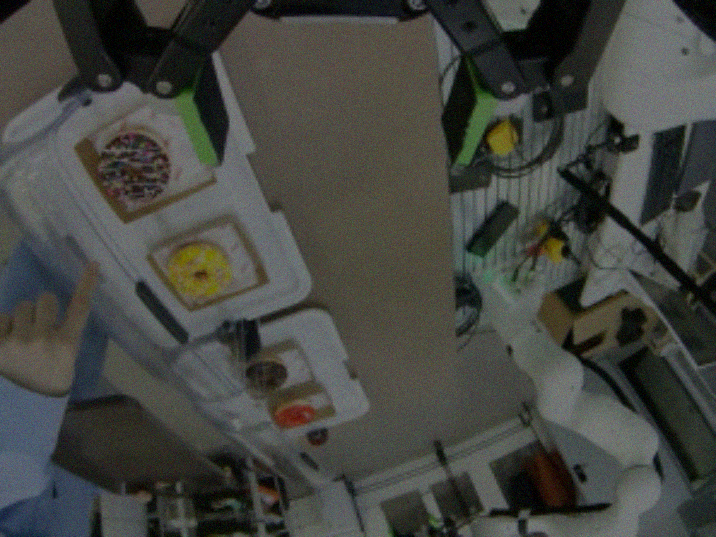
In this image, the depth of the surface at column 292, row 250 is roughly 596 mm.
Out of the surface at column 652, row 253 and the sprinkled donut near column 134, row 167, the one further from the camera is the surface at column 652, row 253.
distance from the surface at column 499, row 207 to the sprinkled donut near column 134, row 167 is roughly 760 mm
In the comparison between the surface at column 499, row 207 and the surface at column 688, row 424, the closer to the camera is the surface at column 499, row 207.
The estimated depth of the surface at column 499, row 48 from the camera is 81 mm.
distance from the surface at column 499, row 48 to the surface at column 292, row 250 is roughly 532 mm
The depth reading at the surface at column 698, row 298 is 471 mm.
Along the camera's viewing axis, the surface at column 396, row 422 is 3225 mm out.
